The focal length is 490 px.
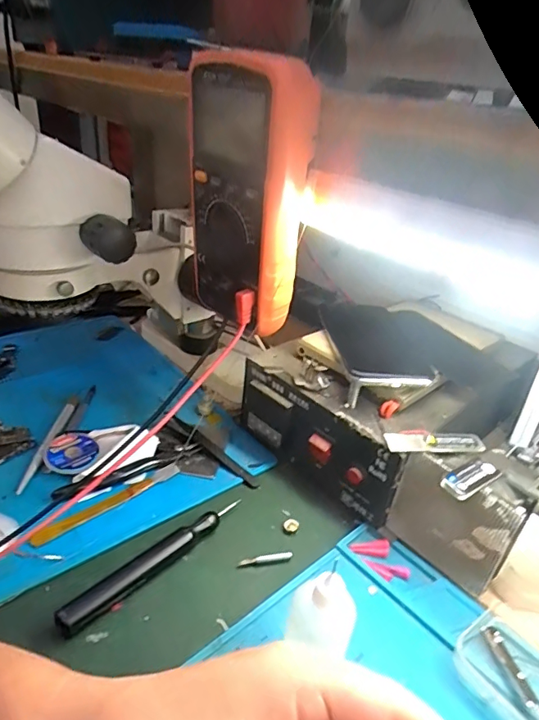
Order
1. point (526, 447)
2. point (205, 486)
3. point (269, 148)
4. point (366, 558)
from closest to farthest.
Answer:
point (269, 148), point (366, 558), point (205, 486), point (526, 447)

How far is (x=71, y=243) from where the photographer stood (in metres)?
0.380

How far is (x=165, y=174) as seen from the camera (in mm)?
1034

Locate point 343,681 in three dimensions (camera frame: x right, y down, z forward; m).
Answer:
(0.028, 0.121, 0.184)

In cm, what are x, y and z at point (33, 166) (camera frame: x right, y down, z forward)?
(-15.8, -12.9, 32.6)

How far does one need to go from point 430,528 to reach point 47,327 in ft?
1.619

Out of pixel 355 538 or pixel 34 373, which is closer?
pixel 355 538

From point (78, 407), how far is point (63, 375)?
0.050 metres

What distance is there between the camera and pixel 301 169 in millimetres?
318

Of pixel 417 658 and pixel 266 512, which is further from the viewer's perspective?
pixel 266 512

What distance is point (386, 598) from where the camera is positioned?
1.109 feet

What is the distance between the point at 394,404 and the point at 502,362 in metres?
0.167

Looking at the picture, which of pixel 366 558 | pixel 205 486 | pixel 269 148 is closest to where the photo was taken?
pixel 269 148

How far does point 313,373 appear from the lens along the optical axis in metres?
0.394

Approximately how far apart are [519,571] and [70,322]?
1.775ft

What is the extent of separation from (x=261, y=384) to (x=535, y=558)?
25.0 centimetres

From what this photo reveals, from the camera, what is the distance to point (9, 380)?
506 millimetres

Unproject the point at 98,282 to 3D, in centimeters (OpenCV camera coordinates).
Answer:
(-14.6, -6.6, 41.7)

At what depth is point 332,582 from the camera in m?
0.252

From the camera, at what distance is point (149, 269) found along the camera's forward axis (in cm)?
44.8

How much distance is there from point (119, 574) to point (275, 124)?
11.58 inches

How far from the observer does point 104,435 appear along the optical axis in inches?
16.96

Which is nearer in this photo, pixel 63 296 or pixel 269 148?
pixel 269 148
